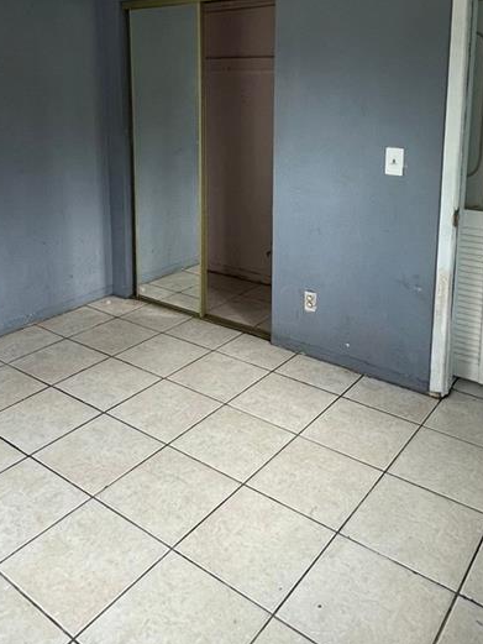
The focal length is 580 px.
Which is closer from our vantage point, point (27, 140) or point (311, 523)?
point (311, 523)

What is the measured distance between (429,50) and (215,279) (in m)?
2.63

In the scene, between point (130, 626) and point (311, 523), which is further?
point (311, 523)

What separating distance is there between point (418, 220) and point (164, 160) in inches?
84.1

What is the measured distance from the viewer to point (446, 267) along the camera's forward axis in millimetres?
2763

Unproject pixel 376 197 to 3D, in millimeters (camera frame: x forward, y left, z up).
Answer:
(2854, -675, 651)

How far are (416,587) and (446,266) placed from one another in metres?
1.34

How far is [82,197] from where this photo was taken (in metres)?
3.87

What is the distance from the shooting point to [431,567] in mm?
2139

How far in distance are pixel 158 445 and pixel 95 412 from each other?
420 mm

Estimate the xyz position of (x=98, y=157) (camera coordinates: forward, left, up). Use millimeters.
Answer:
(3878, 1013, 1177)

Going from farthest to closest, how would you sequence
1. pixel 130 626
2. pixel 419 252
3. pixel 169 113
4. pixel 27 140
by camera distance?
pixel 169 113 → pixel 27 140 → pixel 419 252 → pixel 130 626

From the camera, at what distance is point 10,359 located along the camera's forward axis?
11.2ft

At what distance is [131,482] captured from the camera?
8.14 feet

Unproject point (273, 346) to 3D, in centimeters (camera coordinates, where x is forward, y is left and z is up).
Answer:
(360, -19, -10)

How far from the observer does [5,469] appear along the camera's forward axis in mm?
2543

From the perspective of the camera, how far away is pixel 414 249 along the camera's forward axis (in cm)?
283

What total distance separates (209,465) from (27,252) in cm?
192

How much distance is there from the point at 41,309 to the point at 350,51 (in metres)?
2.55

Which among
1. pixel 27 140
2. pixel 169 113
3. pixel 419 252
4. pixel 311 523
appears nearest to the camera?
pixel 311 523

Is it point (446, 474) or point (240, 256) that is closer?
point (446, 474)

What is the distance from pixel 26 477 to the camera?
8.20ft

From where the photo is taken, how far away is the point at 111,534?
224cm
